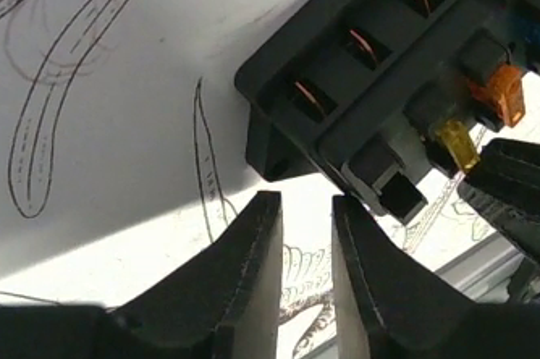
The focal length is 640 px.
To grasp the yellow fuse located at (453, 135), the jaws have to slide right.
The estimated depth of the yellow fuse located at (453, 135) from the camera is 13 cm.
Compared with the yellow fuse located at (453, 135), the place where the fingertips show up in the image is lower.
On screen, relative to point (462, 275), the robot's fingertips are higher.
